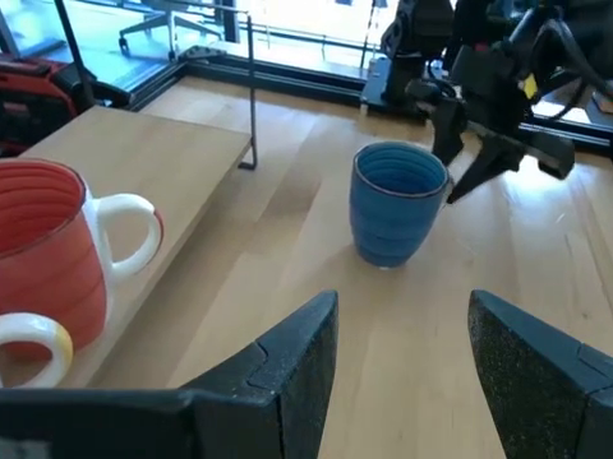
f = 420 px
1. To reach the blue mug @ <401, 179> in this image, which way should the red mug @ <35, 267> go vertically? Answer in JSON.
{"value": "up"}
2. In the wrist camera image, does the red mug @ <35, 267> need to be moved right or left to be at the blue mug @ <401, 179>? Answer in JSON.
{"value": "right"}
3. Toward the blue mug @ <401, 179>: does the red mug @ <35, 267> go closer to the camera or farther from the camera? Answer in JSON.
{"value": "farther"}
